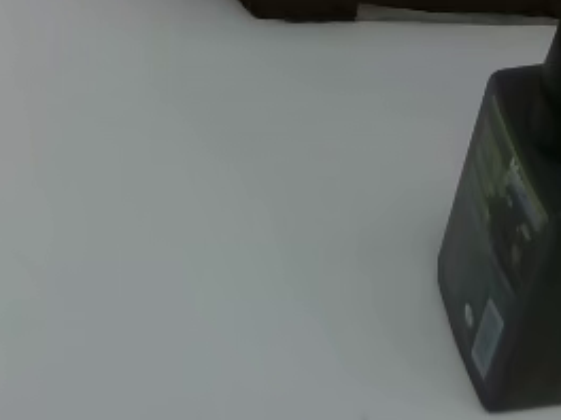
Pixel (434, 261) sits 19.0 in from the camera.
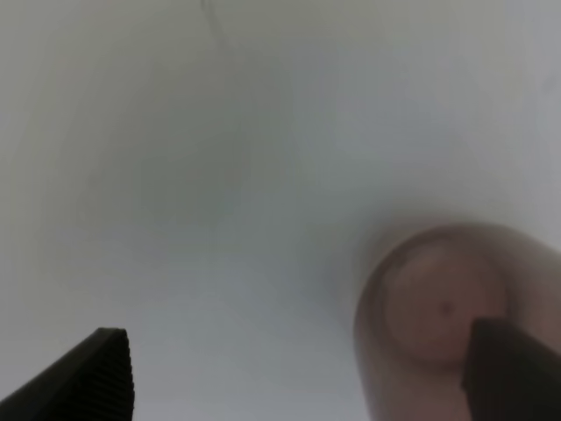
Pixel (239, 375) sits 6.5 in from the camera.
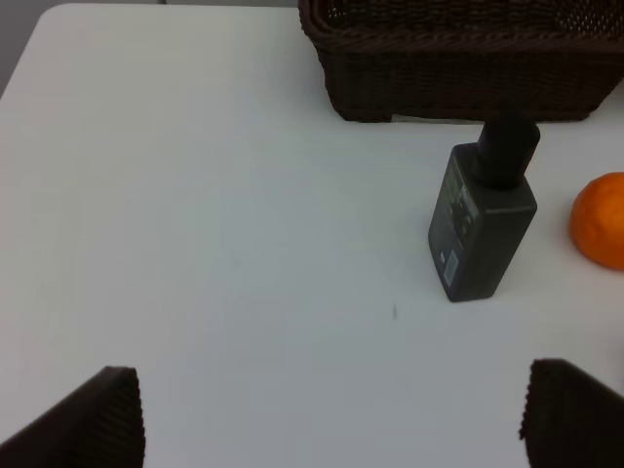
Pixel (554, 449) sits 4.1 in from the camera.
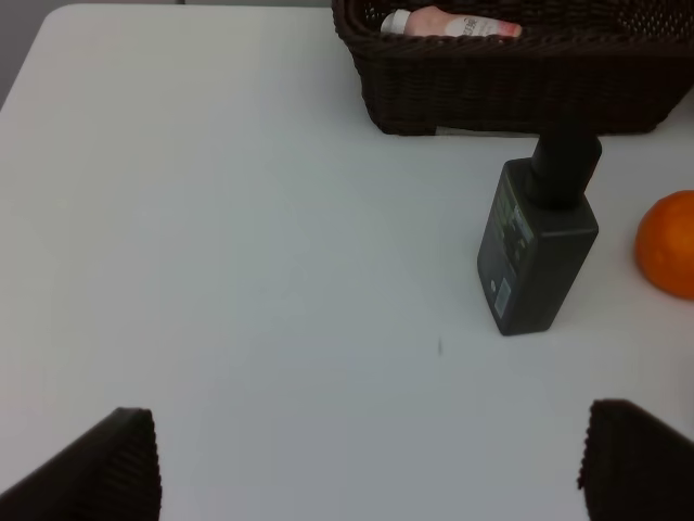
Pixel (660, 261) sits 17.4 in from the camera.
